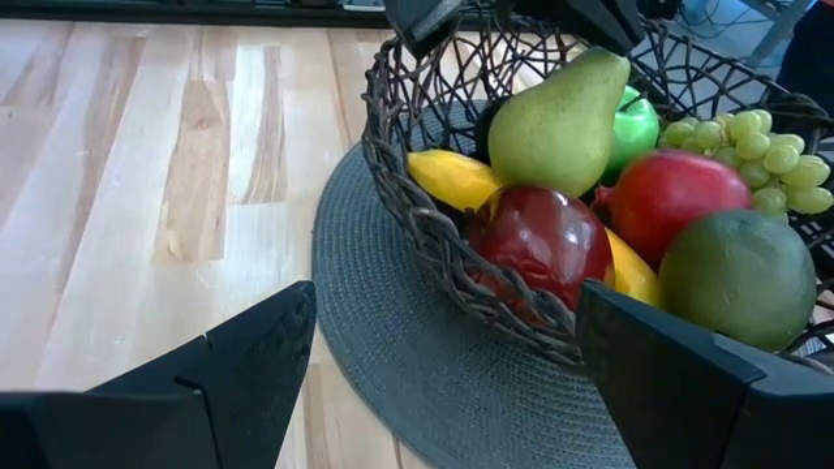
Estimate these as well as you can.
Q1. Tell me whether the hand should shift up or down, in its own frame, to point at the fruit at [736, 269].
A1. Go down.

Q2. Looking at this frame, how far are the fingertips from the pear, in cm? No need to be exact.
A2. Roughly 18 centimeters.

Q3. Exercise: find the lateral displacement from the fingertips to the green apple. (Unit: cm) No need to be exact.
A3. Looks like 15 centimeters right.

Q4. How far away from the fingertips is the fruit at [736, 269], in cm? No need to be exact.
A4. I'd put it at 16 centimeters.

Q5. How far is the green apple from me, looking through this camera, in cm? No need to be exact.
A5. Somewhere near 30 centimeters.

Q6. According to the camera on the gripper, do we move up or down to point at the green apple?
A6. Direction: up.

